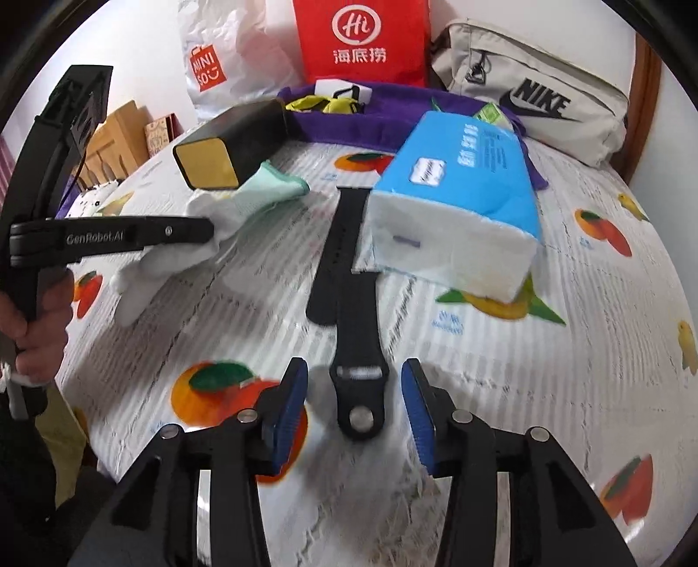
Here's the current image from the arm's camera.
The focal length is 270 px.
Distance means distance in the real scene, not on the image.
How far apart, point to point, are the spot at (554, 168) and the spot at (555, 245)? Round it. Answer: 18 cm
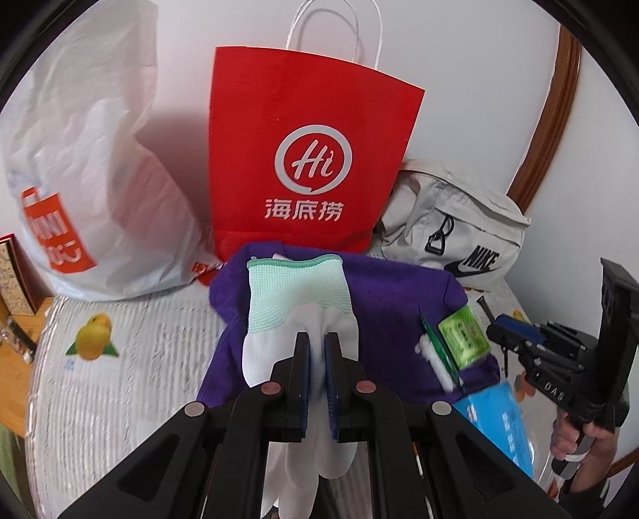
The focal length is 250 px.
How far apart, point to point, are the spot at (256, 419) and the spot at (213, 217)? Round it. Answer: 27 cm
